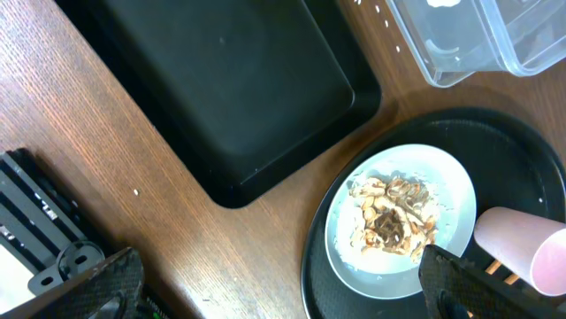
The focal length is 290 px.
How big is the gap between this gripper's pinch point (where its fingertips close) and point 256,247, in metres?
0.238

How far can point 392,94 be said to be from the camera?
1.034 feet

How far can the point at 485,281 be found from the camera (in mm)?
68

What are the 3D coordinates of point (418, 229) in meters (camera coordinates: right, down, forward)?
(0.155, 0.079, 0.330)

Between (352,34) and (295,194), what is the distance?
0.559 ft

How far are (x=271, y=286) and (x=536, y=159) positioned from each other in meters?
0.362

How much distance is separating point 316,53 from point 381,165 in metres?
0.140

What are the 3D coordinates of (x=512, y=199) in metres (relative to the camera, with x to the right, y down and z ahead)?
(0.297, 0.051, 0.369)

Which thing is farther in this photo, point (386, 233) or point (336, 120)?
point (386, 233)

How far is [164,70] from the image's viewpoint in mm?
268

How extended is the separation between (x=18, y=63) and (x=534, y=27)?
1.697ft

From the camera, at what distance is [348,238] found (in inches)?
13.03

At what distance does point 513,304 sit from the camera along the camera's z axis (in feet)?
0.194

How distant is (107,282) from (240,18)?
25.7cm

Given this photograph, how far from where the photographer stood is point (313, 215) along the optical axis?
1.072ft

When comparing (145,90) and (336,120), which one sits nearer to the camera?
(145,90)

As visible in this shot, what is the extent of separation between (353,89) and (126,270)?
0.269m

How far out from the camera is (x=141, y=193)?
11.34 inches

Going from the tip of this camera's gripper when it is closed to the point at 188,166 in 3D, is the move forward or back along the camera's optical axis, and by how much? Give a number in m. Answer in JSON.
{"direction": "forward", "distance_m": 0.171}

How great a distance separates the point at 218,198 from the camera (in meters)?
0.277

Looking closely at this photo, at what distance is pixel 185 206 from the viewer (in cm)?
29.9

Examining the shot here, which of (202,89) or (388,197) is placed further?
(388,197)

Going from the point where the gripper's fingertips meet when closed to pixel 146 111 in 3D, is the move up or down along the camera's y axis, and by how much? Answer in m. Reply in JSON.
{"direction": "up", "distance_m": 0.077}

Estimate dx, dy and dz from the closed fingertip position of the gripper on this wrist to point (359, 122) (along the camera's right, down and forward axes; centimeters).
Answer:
(7.6, -7.1, 19.0)

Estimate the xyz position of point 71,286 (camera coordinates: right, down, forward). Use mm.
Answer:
(-50, 30, 67)
